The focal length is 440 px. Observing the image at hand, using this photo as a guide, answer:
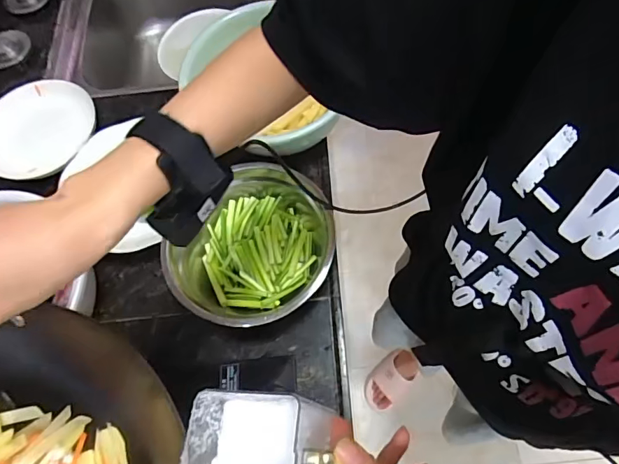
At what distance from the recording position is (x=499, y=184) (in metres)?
0.281

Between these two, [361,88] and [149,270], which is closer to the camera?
[361,88]

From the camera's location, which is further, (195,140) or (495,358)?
(495,358)

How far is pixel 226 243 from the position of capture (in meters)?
0.595

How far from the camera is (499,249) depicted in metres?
0.320

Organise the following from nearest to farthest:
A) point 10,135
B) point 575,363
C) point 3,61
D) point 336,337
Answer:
point 575,363, point 336,337, point 10,135, point 3,61

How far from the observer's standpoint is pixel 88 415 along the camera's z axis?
1.575ft

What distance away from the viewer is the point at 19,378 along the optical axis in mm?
486

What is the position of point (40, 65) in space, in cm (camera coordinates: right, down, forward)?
(-46.2, -28.8, 80.8)

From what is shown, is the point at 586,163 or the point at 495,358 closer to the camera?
the point at 586,163

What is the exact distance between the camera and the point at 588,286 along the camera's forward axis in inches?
10.45

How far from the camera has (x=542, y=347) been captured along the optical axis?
33.1 cm

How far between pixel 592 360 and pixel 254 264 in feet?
1.327

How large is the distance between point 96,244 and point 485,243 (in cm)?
26.4

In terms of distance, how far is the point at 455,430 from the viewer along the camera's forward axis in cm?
68.8

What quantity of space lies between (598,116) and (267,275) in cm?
43.6

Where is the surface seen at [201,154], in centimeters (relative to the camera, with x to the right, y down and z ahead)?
(-7.0, -5.1, 29.8)

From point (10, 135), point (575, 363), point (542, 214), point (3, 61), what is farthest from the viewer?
point (3, 61)

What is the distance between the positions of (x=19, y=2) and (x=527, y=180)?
993 mm

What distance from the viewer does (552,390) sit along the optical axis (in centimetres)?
39.1

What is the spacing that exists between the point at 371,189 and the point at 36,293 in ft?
4.329

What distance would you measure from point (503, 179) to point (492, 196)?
0.018 metres

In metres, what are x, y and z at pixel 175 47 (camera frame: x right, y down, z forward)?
(-0.274, -0.380, 0.938)
